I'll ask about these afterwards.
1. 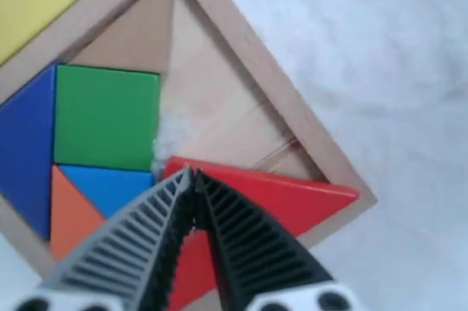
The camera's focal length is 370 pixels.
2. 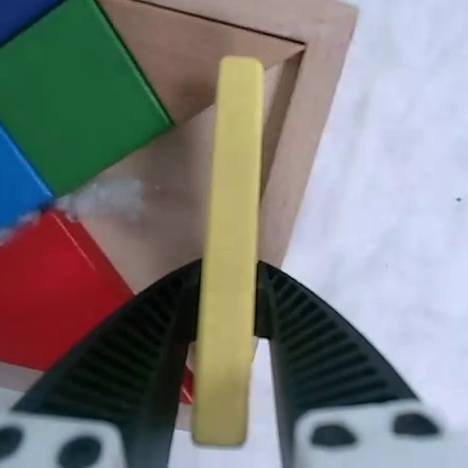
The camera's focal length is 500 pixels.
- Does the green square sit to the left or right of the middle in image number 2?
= left
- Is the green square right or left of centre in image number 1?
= left
